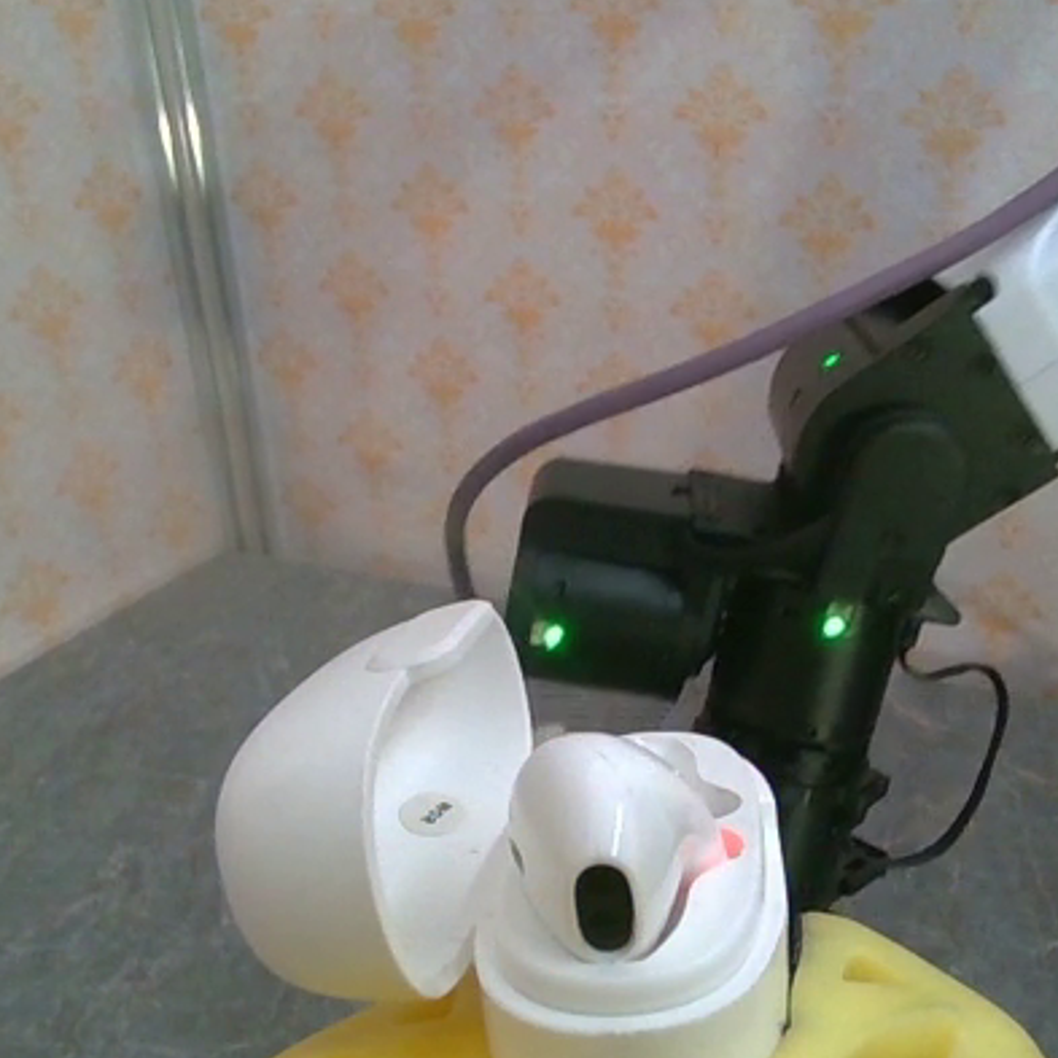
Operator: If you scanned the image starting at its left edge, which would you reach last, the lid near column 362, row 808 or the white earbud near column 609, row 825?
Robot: The white earbud
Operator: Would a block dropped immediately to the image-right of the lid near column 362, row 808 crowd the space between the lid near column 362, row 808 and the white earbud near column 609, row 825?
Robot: Yes
